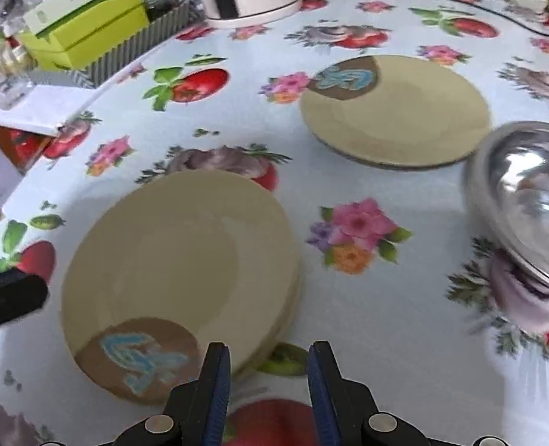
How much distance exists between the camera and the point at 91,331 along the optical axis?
187 mm

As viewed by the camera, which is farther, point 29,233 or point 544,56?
point 544,56

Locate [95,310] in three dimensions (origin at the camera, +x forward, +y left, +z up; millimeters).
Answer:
(201, 110, -52)

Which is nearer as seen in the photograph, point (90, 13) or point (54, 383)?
point (54, 383)

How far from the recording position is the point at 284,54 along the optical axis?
374mm

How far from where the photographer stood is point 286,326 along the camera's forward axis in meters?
0.186

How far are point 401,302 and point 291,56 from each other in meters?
0.293

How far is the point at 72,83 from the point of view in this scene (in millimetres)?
470

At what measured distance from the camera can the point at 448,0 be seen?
442 mm

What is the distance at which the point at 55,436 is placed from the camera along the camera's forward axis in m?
0.165

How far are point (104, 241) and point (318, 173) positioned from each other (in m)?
0.153

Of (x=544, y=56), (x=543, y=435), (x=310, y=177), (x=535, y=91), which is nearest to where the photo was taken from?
(x=543, y=435)

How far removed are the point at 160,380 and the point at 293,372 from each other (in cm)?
6.6

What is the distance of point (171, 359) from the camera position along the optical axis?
17.0cm

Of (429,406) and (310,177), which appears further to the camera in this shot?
(310,177)

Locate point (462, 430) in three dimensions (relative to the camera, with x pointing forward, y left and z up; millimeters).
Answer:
(135, -89, -94)

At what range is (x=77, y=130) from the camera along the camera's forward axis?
1.228 ft

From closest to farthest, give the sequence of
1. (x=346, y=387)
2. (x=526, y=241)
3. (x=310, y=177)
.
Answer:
(x=346, y=387) < (x=526, y=241) < (x=310, y=177)

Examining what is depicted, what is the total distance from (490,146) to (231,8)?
0.392 m

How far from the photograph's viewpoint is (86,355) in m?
0.174

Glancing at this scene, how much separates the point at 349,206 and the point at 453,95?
0.141 m

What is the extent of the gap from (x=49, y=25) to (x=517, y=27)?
0.644 meters

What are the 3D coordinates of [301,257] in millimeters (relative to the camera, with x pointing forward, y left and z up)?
(211, -16, -20)
